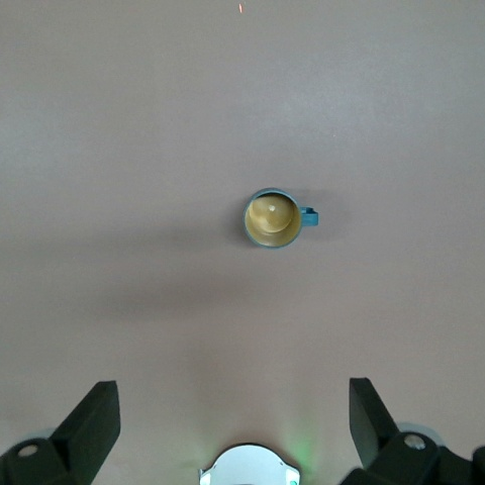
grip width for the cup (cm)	9.5
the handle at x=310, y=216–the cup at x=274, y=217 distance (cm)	6.1
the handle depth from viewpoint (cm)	60.4
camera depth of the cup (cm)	62.9
